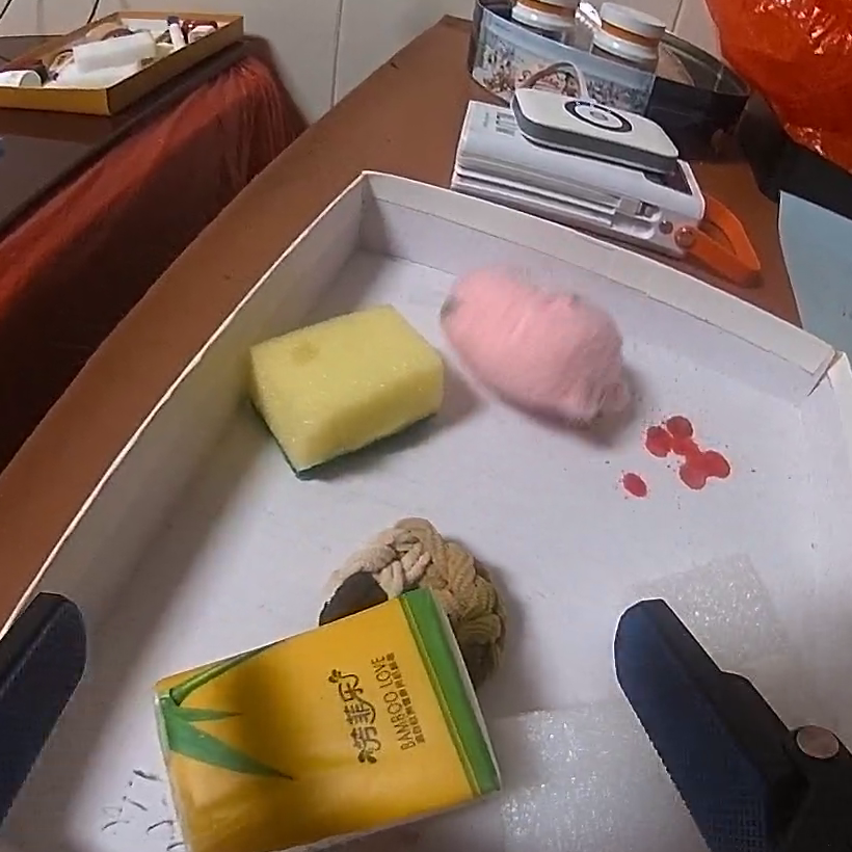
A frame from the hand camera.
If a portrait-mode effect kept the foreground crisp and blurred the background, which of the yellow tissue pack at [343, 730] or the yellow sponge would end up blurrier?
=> the yellow sponge
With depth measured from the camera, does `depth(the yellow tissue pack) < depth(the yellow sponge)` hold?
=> yes
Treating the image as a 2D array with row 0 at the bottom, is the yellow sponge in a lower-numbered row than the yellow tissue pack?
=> no
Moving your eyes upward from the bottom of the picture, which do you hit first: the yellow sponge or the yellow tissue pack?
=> the yellow tissue pack
